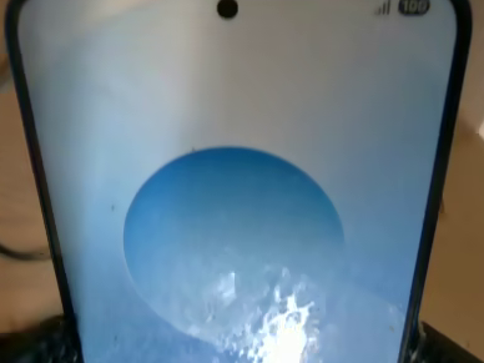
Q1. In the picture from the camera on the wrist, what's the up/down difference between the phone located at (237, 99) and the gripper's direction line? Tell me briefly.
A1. Jog 5.6 centimeters up.

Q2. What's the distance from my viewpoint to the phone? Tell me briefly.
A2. It's roughly 7.4 centimeters from the lens.

